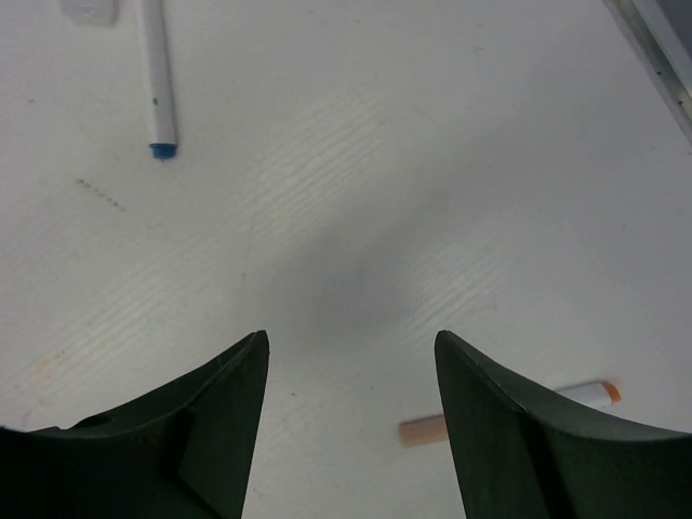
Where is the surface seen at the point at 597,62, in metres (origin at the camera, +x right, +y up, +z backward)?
(0.123, 0.103, -0.213)

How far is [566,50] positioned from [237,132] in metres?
0.172

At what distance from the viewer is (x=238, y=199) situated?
0.222 metres

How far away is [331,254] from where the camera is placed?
226 millimetres

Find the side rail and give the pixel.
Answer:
[660,44]

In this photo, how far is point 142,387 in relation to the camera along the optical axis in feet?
0.775

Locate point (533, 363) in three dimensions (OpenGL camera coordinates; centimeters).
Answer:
(9.9, -5.4, -23.5)

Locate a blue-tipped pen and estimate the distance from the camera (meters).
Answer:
[158,75], 0.213 meters

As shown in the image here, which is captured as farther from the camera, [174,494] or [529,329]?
[529,329]

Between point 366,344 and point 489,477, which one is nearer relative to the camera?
point 489,477

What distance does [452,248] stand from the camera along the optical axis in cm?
22.6

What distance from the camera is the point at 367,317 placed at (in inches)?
9.08

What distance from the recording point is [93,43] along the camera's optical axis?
21.1cm

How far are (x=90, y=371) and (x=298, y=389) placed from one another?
0.384 ft

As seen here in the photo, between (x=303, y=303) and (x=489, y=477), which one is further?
(x=303, y=303)

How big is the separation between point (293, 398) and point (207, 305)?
70 mm

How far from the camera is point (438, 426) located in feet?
0.782

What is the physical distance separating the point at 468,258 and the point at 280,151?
0.113 m

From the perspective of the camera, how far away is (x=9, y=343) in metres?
0.233
